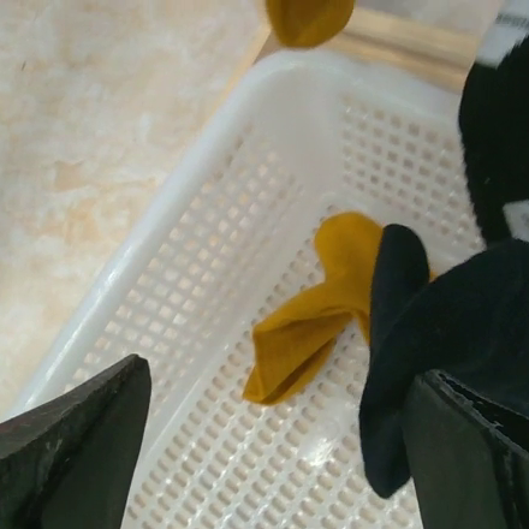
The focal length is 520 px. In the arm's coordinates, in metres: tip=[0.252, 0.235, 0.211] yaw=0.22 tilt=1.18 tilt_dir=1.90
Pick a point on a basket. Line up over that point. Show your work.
Basket: at (173, 241)
Spot straight below the gripper: (354, 412)
Error right in the picture ≈ -0.088 m
Error up in the picture ≈ 0.089 m
Picture right, in the arm's axes = (cos(yaw), sin(yaw)) = (cos(0.22), sin(0.22)) = (0.976, 0.218)
Picture up, in the arm's axes = (-sin(yaw), cos(yaw)) = (-0.218, 0.976)
Move = error right · picture right + error up · picture up = -0.088 · (0.976, 0.218) + 0.089 · (-0.218, 0.976) = (-0.105, 0.068) m
Target = tip + move = (0.252, 0.235) + (-0.105, 0.068) = (0.147, 0.303) m
Length of the move = √((-0.105)² + 0.068²) = 0.125 m
Already lined up (within 0.02 m)? 0.125 ≥ 0.02, so no
